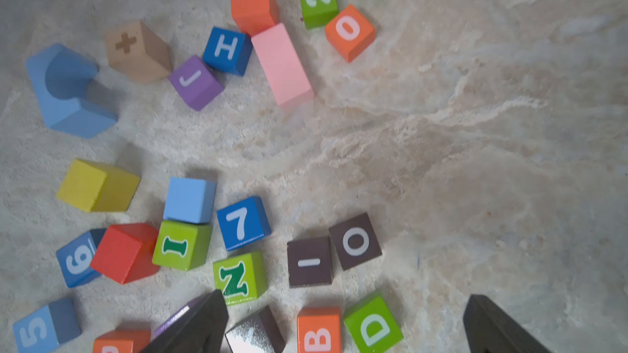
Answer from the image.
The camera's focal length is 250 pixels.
Prompt: Relative position in the image: is the long pink block located at [273, 46] right or left of the plain red cube located at [124, 253]?
Response: Right

Prompt: The long pink block located at [273, 46] remains still. In the picture, must the plain red cube located at [124, 253] travel down or up to get to it?
Response: Up

Prompt: So the gripper opens to 7.1 cm. Is the long pink block located at [273, 46] too wide for it?
Response: No

